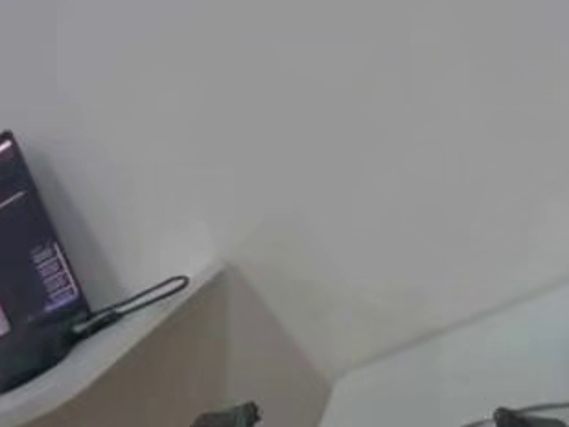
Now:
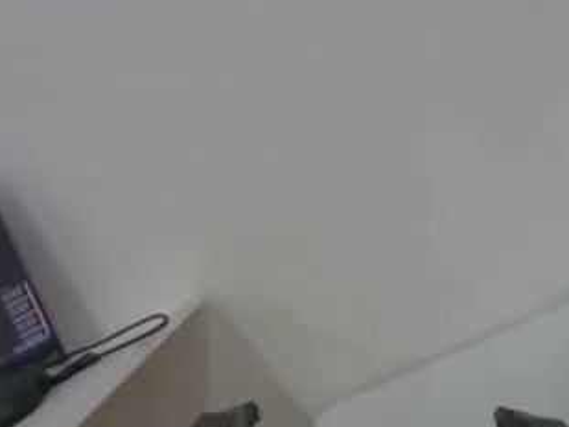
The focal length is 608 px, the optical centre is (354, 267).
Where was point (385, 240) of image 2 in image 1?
[405, 209]
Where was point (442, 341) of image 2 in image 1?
[459, 311]
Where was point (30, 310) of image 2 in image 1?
[59, 270]
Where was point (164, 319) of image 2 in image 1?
[184, 281]
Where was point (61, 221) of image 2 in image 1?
[90, 185]
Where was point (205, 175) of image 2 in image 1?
[228, 142]
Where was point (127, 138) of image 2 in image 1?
[154, 104]
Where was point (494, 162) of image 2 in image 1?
[516, 132]
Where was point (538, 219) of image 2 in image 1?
[559, 191]
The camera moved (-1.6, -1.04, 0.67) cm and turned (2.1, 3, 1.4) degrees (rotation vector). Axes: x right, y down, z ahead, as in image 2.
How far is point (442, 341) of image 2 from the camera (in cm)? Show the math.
In image 1: (459, 311)
Lens distortion: small
Without the rotation = (459, 311) rotated by (-2.1, -3, -1.4) degrees = (428, 331)
Shift in x = 428 - 442 = -14 px
Pixels from centre = 428 - 354 = 74 px
Depth = (focal length · move right - pixels from centre · move ahead) / shift = (608 · (-1.6) - 74 · 0.67) / (-14) = (-972.8 - 49.58) / (-14) = -1022.38 / (-14) = 73.0 cm
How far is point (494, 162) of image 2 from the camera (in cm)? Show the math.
In image 1: (516, 132)
Lens distortion: small
Without the rotation = (516, 132) rotated by (-2.1, -3, -1.4) degrees = (478, 153)
Shift in x = 478 - 494 = -16 px
Pixels from centre = 478 - 354 = 124 px
Depth = (focal length · move right - pixels from centre · move ahead) / shift = (608 · (-1.6) - 124 · 0.67) / (-16) = (-972.8 - 83.08) / (-16) = -1055.88 / (-16) = 66.0 cm
